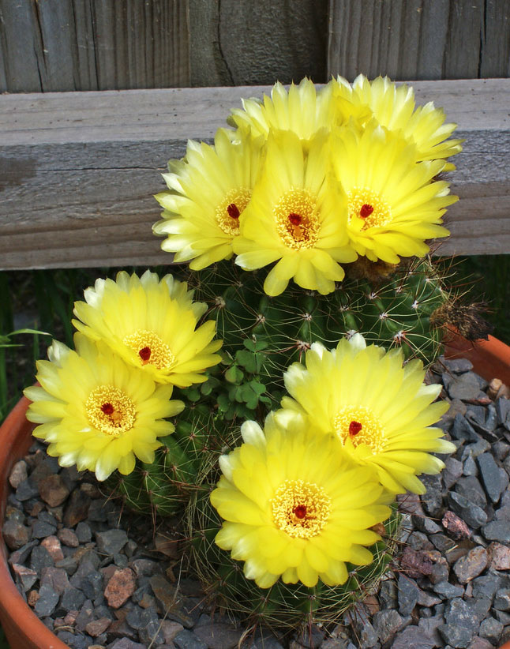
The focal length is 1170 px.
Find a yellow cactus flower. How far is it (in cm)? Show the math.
Position in the image: (296, 506)
Opposite edges: (222, 455), (370, 560)
Size in the image = √((370 - 222)² + (560 - 455)²) = 181 px
True size ≈ 5.8 cm
Distance from the camera = focal length · true size / size in the image = 1170 · 5.8 / 181 = 37.5 cm
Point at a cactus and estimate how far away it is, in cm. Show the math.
Position in the image: (310, 323)
Opposite edges: (225, 344), (450, 294)
Size in the image = √((450 - 225)² + (344 - 294)²) = 230 px
True size ≈ 8.4 cm
Distance from the camera = focal length · true size / size in the image = 1170 · 8.4 / 230 = 42.7 cm
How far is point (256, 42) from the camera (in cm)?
54.0
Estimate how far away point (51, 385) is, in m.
0.422
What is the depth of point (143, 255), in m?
0.558
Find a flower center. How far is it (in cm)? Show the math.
Position in the image: (300, 508)
Opposite edges: (276, 490), (324, 526)
Size in the image = √((324 - 276)² + (526 - 490)²) = 60 px
True size ≈ 1.9 cm
Distance from the camera = focal length · true size / size in the image = 1170 · 1.9 / 60 = 37.0 cm
